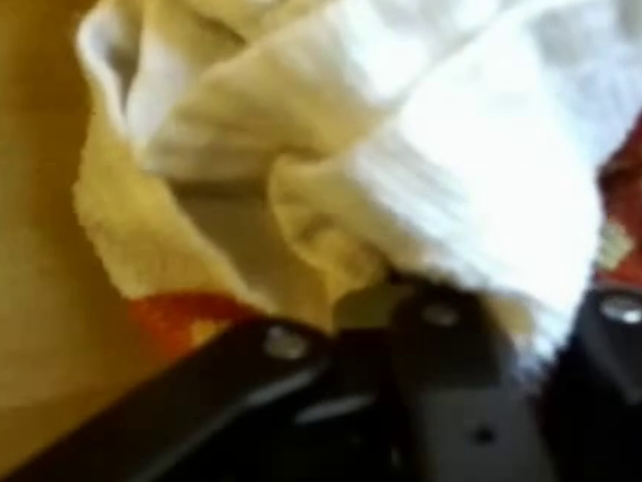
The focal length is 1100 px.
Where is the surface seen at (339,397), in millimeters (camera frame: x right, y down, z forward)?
(2, 17, 123)

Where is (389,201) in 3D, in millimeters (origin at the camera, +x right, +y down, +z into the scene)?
(8, -5, 125)

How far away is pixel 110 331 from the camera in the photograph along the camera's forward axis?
18.2 cm

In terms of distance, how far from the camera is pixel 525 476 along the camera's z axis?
0.313 ft

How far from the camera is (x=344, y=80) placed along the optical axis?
125mm

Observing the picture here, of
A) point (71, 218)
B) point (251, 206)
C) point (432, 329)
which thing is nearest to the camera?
point (432, 329)

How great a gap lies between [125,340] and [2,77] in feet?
0.161

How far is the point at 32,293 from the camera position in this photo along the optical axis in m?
0.177

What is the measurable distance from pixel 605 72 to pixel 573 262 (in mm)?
22

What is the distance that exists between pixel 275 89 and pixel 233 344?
0.031m

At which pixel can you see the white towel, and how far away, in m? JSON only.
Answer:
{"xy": [512, 143], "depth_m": 0.126}

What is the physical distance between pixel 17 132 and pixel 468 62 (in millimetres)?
75

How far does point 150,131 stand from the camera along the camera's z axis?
5.65 inches

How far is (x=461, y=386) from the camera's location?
108 mm

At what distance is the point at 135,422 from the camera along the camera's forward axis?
0.109 meters

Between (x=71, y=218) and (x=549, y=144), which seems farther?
(x=71, y=218)

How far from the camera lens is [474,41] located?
0.400ft

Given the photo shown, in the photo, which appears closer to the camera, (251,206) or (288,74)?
(288,74)
